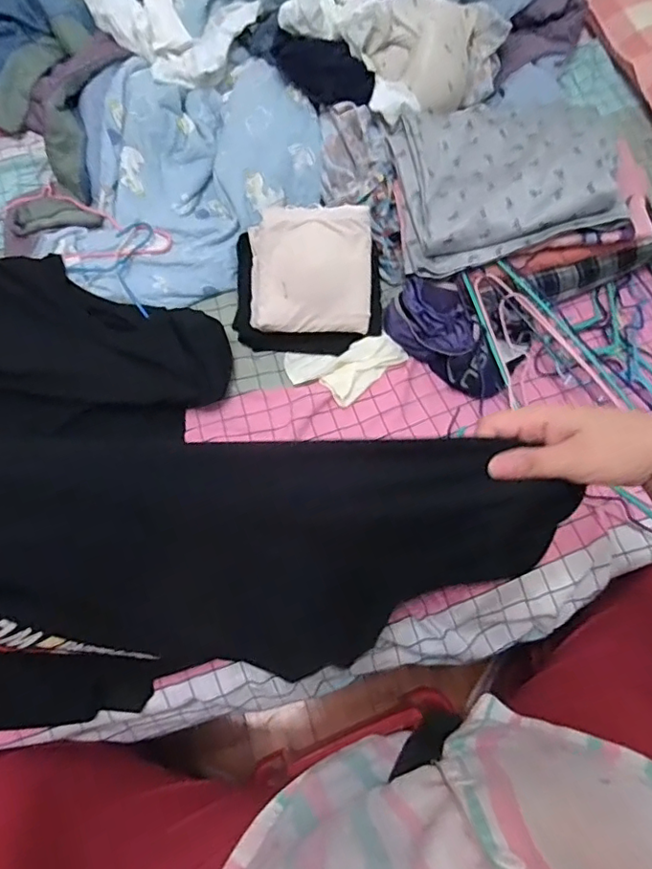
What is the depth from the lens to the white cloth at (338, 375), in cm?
75.1
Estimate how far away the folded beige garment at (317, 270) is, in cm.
74.7
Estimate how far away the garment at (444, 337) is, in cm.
74.7
